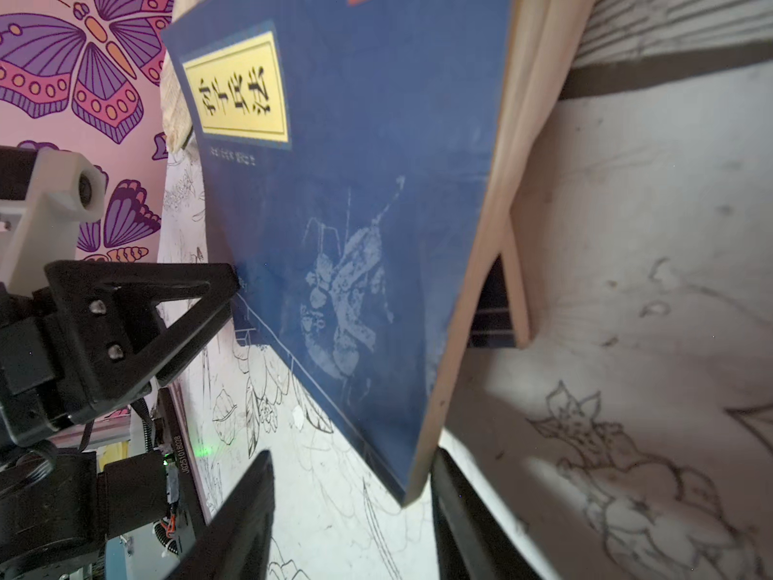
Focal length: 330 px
Depth aside, aligning with the yellow label needs a move of 2 inches left and 4 inches up.
You point straight at the book near [369, 111] after moving 0 inches right and 3 inches up.
Along the gripper's pointing direction, the yellow label lies ahead of the fingertips by 4 inches.
The forward distance from the fingertips along the gripper's pointing direction to the book near [369, 111] is 1 inch.
